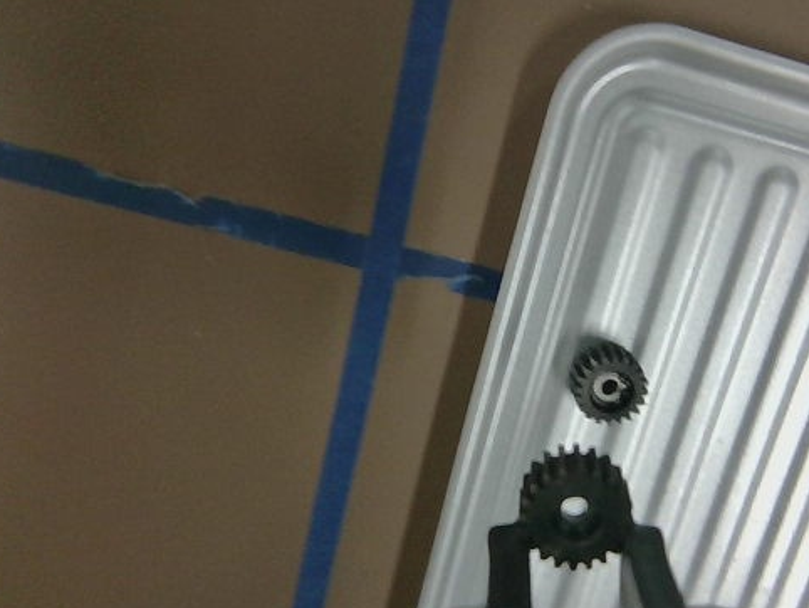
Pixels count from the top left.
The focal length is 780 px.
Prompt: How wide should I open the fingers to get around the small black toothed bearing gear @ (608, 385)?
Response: About 0.8 inches

